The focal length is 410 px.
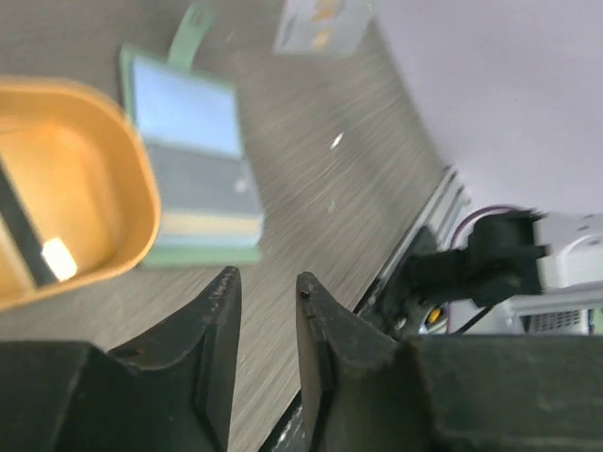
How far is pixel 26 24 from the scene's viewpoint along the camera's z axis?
0.776 ft

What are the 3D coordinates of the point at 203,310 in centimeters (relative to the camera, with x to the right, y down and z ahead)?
(-2.5, 2.1, 10.0)

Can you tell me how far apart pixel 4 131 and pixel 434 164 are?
0.625 metres

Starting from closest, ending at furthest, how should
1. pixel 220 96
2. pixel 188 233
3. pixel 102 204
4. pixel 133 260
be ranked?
1. pixel 133 260
2. pixel 102 204
3. pixel 188 233
4. pixel 220 96

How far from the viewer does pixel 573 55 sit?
59.4 cm

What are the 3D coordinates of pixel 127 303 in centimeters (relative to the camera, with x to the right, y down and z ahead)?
(-10.7, 4.8, 24.2)

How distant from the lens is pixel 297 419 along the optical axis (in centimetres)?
32.3

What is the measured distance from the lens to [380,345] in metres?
0.079

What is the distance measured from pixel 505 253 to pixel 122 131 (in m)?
0.369

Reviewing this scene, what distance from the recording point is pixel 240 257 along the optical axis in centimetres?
31.2

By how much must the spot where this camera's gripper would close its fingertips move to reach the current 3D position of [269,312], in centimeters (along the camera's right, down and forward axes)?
(-1.3, 5.1, 18.1)

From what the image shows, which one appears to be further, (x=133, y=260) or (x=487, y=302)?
(x=487, y=302)

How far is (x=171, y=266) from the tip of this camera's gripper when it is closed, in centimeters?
14.2

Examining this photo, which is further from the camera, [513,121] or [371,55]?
[513,121]

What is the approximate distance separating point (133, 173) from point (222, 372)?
0.163 metres

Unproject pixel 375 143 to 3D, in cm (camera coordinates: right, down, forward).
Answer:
(9.8, -11.0, 55.3)

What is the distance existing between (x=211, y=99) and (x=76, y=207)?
15.0 cm

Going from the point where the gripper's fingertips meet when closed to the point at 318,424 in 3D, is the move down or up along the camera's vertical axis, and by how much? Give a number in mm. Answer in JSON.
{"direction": "down", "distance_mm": 20}

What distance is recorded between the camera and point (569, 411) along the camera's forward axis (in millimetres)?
32

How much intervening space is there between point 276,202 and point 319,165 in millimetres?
91

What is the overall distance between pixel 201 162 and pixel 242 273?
9.2 centimetres

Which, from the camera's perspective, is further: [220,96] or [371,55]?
[371,55]

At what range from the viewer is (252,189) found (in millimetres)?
321

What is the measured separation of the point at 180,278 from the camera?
27.5 centimetres

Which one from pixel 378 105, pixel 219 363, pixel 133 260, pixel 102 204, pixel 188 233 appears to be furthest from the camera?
pixel 378 105

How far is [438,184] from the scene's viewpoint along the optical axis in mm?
690

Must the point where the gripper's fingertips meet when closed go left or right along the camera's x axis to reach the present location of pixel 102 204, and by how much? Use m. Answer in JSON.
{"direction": "left", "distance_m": 0.107}
